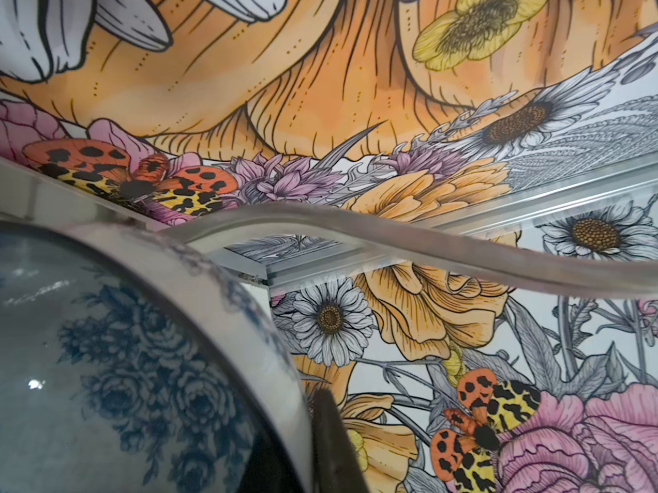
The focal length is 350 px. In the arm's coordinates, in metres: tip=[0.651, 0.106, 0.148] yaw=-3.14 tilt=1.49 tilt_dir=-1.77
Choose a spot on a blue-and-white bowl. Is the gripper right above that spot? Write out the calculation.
Blue-and-white bowl: at (94, 374)
Going straight down, the gripper lands at: (62, 455)
Offset right in the picture ~ -0.010 m, ignoring height (the point only appears right of the landing spot because of the viewpoint)
Offset up in the picture ~ 0.018 m
Picture right, in the arm's axes = (cos(yaw), sin(yaw)) = (cos(-3.14), sin(-3.14)) = (-1.000, -0.002)
Picture up, in the arm's axes = (-sin(yaw), cos(yaw)) = (0.002, -1.000)
Move = offset right * picture right + offset up * picture up = -0.010 * (-1.000, -0.002) + 0.018 * (0.002, -1.000) = (0.010, -0.018) m
Goal = tip + move = (0.651, 0.106) + (0.010, -0.018) = (0.661, 0.088) m
Distance to move = sqrt(0.010**2 + (-0.018)**2) = 0.021 m
Lined up (within 0.02 m)? 0.021 >= 0.02, so no
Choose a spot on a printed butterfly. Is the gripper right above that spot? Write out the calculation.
Printed butterfly: at (88, 163)
Going straight down, the gripper lands at: (62, 455)
Offset right in the picture ~ -0.032 m, ignoring height (the point only appears right of the landing spot because of the viewpoint)
Offset up in the picture ~ 0.147 m
Picture right, in the arm's axes = (cos(yaw), sin(yaw)) = (cos(-3.14), sin(-3.14)) = (-1.000, -0.002)
Picture up, in the arm's axes = (-sin(yaw), cos(yaw)) = (0.002, -1.000)
Move = offset right * picture right + offset up * picture up = -0.032 * (-1.000, -0.002) + 0.147 * (0.002, -1.000) = (0.032, -0.147) m
Goal = tip + move = (0.651, 0.106) + (0.032, -0.147) = (0.683, -0.041) m
Distance to move = sqrt(0.032**2 + (-0.147)**2) = 0.150 m
Lined up (within 0.02 m)? 0.150 >= 0.02, so no
